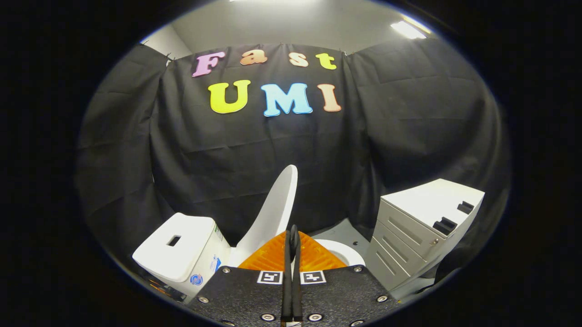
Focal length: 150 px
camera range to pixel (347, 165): 124 centimetres.
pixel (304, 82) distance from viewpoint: 102 centimetres.
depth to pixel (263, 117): 98 centimetres.
